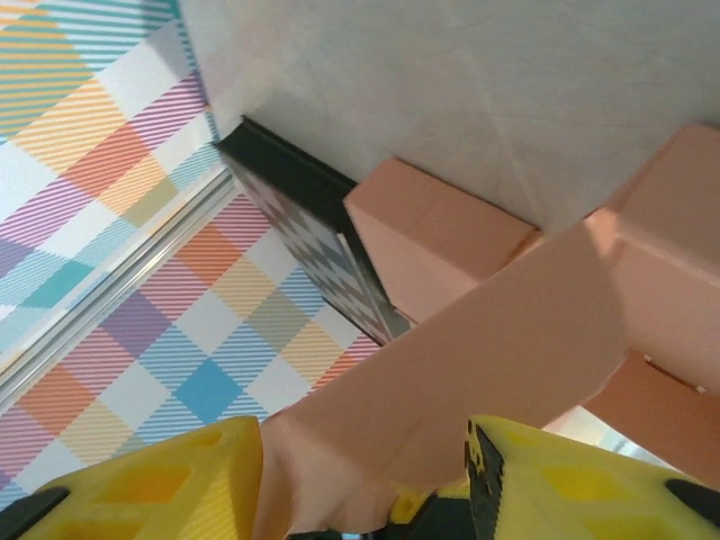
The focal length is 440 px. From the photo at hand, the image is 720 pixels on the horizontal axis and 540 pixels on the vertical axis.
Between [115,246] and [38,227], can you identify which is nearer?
[38,227]

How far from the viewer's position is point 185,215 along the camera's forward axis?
787 millimetres

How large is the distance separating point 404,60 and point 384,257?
128 millimetres

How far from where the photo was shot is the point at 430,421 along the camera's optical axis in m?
0.114

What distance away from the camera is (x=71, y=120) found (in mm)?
398

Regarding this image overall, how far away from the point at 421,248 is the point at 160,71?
1.183ft

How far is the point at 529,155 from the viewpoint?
0.187 metres

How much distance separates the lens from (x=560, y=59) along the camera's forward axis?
0.142 m

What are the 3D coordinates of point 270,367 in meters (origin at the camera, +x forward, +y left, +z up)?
(0.807, 0.154, -0.175)

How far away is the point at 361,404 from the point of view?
11.2cm

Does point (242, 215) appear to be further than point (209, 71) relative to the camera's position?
Yes

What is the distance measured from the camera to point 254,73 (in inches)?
13.03

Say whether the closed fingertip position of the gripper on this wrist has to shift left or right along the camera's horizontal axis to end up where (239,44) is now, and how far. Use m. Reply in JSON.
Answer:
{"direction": "left", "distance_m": 0.084}

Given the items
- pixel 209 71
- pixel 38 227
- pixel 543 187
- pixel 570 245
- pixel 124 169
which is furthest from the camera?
pixel 124 169

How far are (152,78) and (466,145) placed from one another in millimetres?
365

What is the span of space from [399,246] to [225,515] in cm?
20.0

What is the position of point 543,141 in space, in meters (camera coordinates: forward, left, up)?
(0.175, -0.075, 0.052)

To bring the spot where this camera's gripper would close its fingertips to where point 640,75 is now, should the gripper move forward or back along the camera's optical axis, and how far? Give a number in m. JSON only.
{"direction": "forward", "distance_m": 0.035}

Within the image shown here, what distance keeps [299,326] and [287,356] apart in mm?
58

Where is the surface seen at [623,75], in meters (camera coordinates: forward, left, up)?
(0.131, -0.081, 0.059)

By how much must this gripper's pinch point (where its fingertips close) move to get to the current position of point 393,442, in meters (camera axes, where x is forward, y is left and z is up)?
(0.018, -0.008, -0.008)

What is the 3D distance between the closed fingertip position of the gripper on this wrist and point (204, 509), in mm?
39

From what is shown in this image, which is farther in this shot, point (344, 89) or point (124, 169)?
point (124, 169)

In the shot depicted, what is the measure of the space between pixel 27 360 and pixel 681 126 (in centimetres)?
88.7

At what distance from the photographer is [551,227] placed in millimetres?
213

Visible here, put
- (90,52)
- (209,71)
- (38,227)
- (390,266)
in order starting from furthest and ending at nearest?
(38,227) > (209,71) > (90,52) > (390,266)

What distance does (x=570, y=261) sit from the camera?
12.7cm
